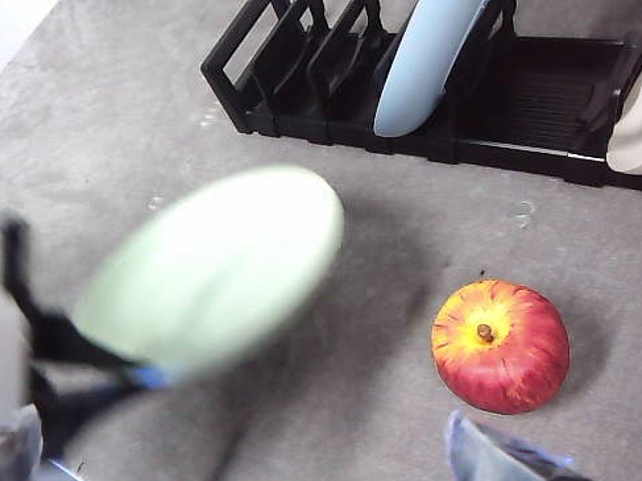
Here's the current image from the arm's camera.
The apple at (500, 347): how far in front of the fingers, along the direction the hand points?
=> Roughly 16.6 centimetres.
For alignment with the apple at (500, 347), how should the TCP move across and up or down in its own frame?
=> Shift 13.1 centimetres right and 5.5 centimetres down.
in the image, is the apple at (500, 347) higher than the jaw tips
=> Yes.
